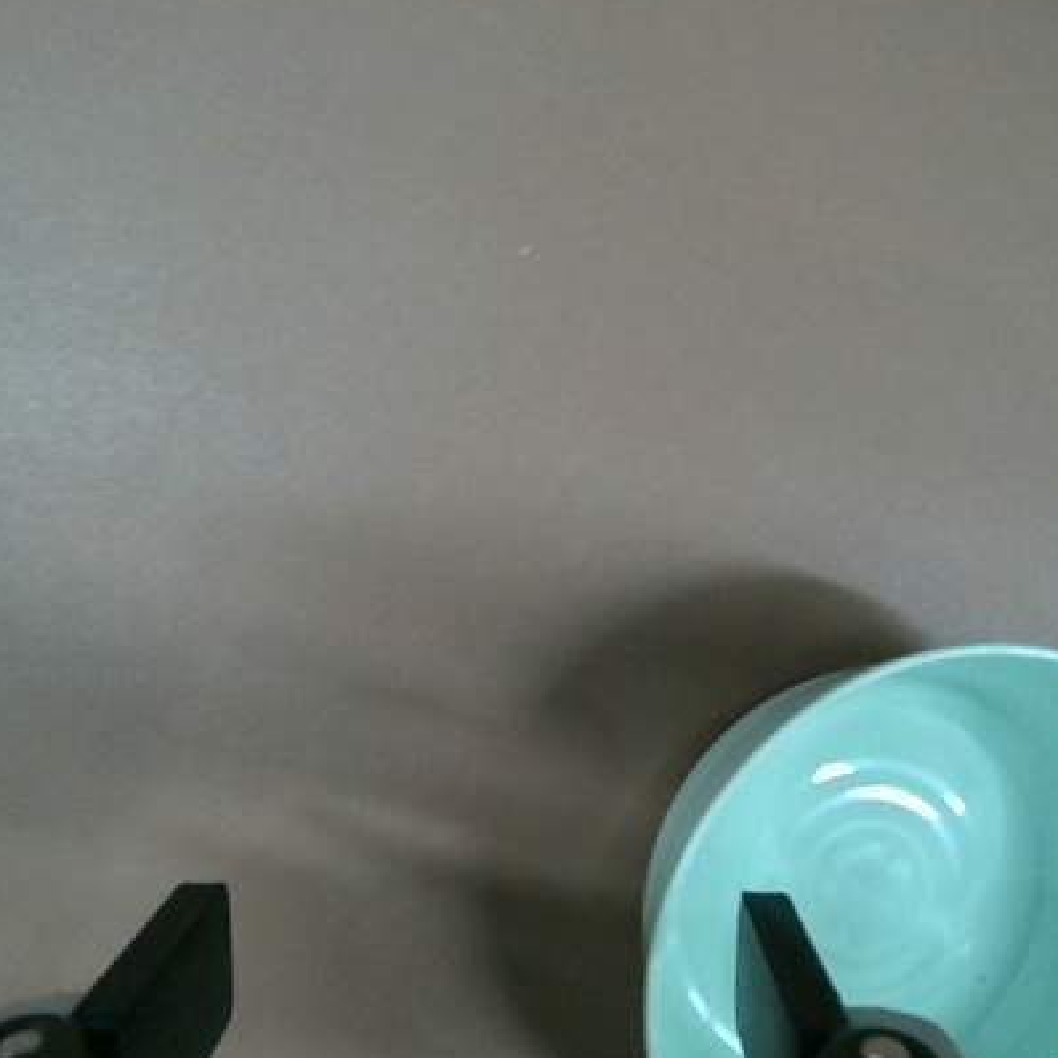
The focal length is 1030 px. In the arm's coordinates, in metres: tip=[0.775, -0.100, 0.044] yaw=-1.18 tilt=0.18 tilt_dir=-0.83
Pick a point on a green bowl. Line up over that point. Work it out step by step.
Green bowl: at (1022, 859)
Spot straight below the gripper: (461, 876)
Offset right in the picture ≈ 0.123 m
Offset up in the picture ≈ -0.005 m
Picture right, in the arm's axes = (cos(yaw), sin(yaw)) = (cos(-1.18), sin(-1.18)) = (0.381, -0.925)
Picture up, in the arm's axes = (-sin(yaw), cos(yaw)) = (0.925, 0.381)
Move = offset right × picture right + offset up × picture up = 0.123 × (0.381, -0.925) + (-0.005) × (0.925, 0.381) = (0.042, -0.116) m
New position = tip + move = (0.775, -0.100) + (0.042, -0.116) = (0.817, -0.216) m
Distance to move = √(0.042² + (-0.116)²) = 0.123 m
Lined up before the move (within 0.02 m)? 0.123 ≥ 0.02, so no
